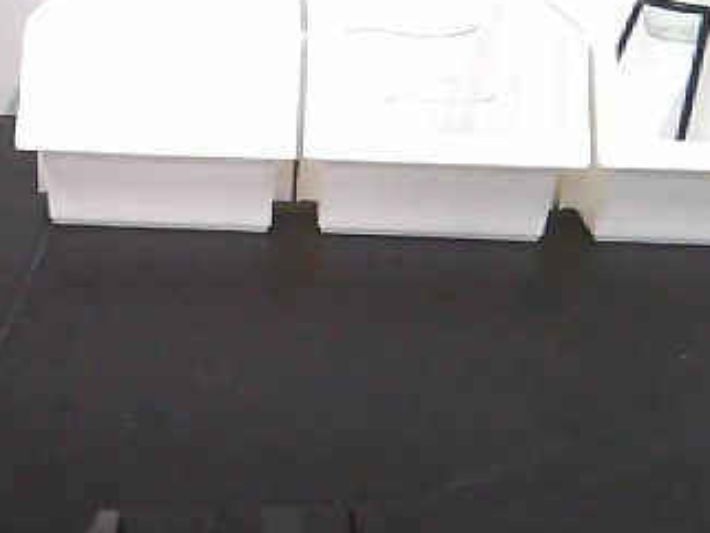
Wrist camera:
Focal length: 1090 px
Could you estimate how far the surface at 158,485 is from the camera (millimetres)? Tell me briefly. Roughly 405 mm.
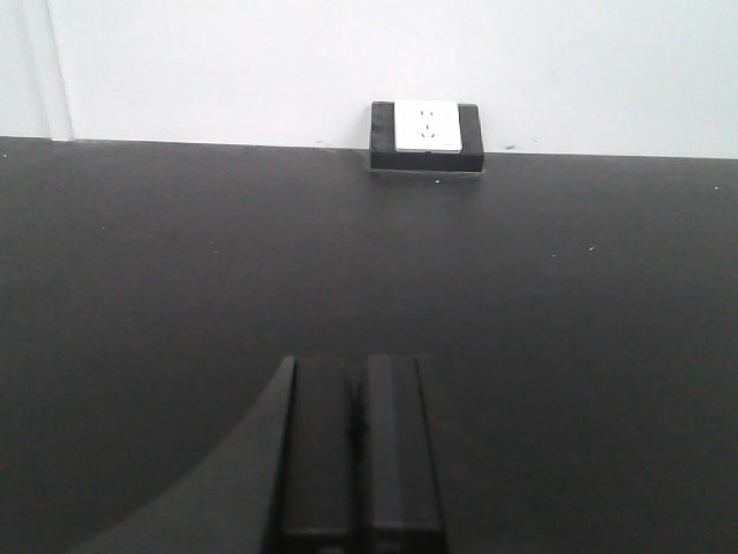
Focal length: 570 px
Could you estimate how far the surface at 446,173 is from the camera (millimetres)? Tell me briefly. Roughly 733 mm.
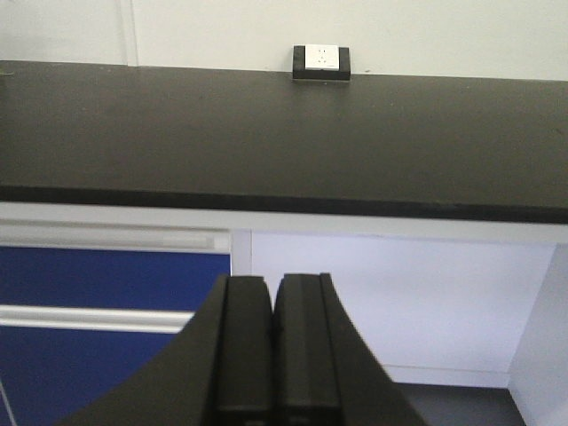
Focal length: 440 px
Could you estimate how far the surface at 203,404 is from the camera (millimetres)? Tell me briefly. Roughly 70 mm.
